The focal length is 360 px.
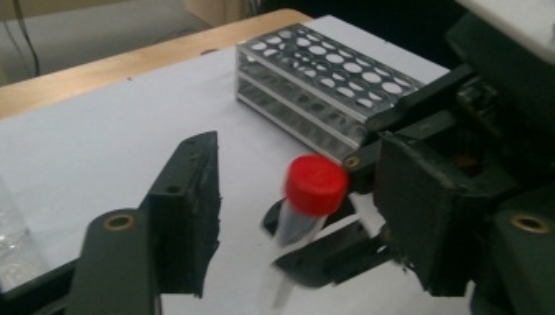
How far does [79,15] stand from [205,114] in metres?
2.121

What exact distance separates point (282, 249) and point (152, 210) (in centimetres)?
7.5

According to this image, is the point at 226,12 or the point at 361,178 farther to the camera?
the point at 226,12

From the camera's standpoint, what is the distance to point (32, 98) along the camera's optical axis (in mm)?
422

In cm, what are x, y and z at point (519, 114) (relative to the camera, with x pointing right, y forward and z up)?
(8.8, 13.3, 1.6)

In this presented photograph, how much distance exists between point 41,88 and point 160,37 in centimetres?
165.2

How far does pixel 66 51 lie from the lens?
1727mm

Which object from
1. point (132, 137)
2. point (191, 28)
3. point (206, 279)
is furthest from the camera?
point (191, 28)

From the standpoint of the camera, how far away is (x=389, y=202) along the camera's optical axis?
0.329 feet

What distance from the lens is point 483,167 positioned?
138 millimetres

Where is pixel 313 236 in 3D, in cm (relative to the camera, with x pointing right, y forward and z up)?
(1.3, 13.6, -3.0)

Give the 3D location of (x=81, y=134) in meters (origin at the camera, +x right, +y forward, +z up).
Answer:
(-0.202, 0.357, 0.024)

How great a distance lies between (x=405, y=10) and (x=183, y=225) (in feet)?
4.078

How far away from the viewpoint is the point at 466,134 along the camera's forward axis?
0.467 feet

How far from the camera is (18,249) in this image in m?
0.189

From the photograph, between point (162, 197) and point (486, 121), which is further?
point (486, 121)

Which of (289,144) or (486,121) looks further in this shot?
(289,144)

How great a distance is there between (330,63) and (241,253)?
0.211 m

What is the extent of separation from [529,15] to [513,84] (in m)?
0.023

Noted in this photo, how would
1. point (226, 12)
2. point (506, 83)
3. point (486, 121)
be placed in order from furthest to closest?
point (226, 12) → point (486, 121) → point (506, 83)

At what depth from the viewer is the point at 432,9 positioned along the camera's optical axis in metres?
1.078

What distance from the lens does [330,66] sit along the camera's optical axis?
36.6 centimetres

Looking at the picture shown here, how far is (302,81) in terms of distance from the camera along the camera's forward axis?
1.120 feet
